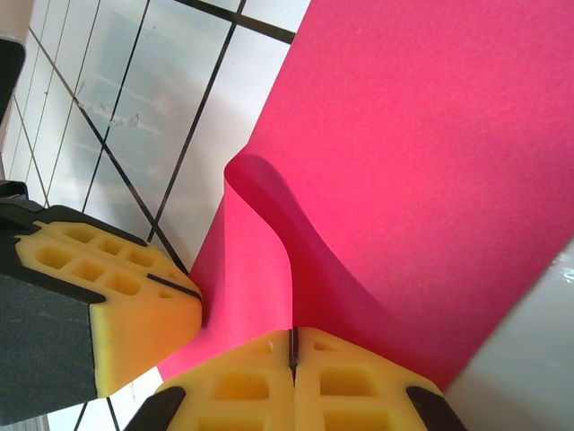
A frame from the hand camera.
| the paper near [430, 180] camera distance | 8.0 cm. |
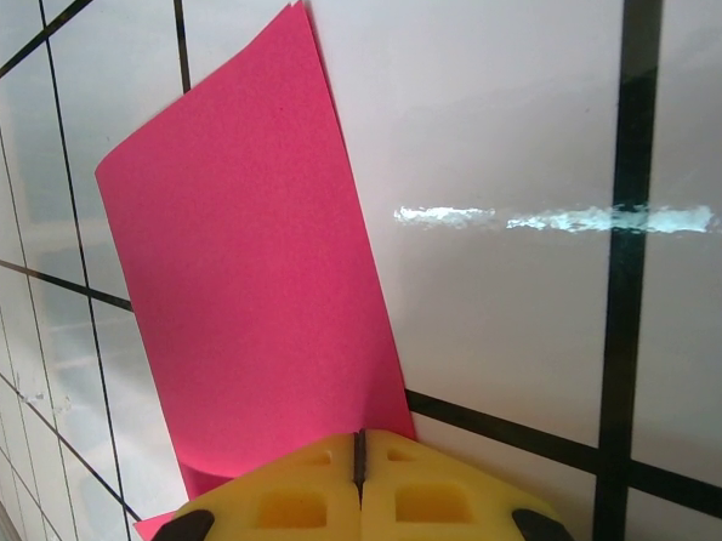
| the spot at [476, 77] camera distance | 6.8 cm. |
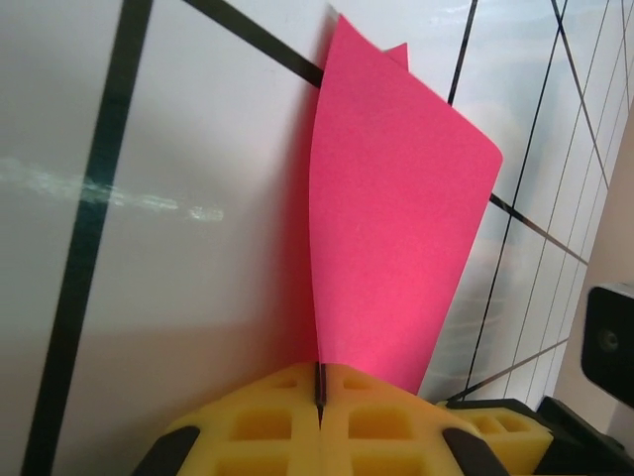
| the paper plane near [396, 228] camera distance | 11.4 cm. |
